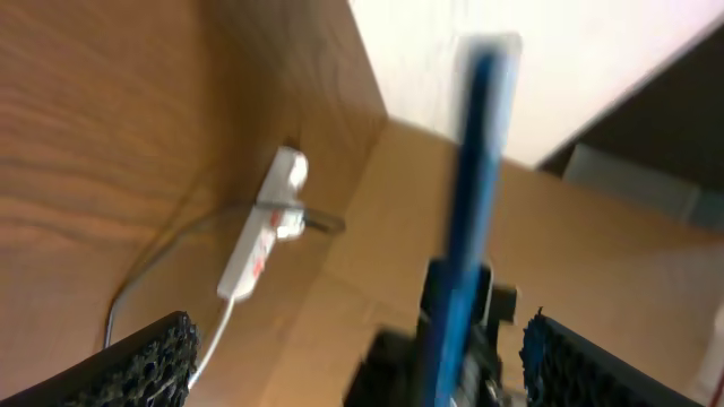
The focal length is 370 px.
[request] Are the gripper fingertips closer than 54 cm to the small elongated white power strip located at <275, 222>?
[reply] yes
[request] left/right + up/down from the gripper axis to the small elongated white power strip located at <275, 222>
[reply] left by 10.9 cm, down by 14.5 cm
